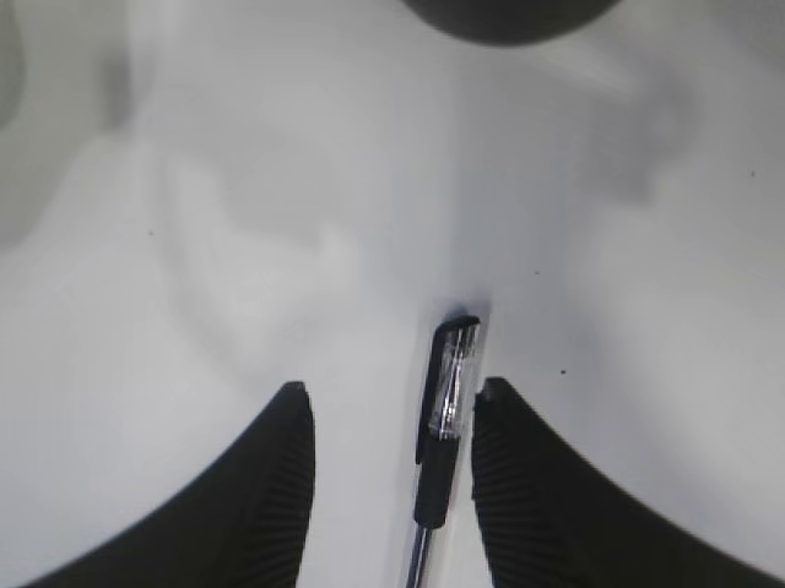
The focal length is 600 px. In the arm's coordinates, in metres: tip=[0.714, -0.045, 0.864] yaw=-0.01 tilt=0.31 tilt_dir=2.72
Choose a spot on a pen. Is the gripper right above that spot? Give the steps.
Pen: at (450, 366)
Where the gripper would land: (443, 295)
Gap right in the picture ≈ 0.004 m
Gap up in the picture ≈ -0.019 m
Picture right, in the arm's axes = (cos(yaw), sin(yaw)) = (cos(-0.01), sin(-0.01)) = (1.000, -0.010)
Picture up, in the arm's axes = (-sin(yaw), cos(yaw)) = (0.010, 1.000)
Move = gap right * picture right + gap up * picture up = 0.004 * (1.000, -0.010) + (-0.019) * (0.010, 1.000) = (0.004, -0.019) m
Target = tip + move = (0.714, -0.045) + (0.004, -0.019) = (0.718, -0.064) m
Distance to move = sqrt(0.004^2 + (-0.019)^2) = 0.019 m
Lined up (within 0.02 m)? 0.019 < 0.02, so yes
